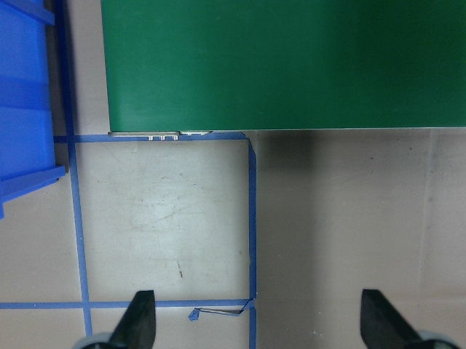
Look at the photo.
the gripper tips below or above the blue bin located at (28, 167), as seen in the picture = below
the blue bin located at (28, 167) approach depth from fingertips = 9.1 inches
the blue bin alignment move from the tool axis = left 9.9 inches, up 1.6 inches
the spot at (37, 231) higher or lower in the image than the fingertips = higher
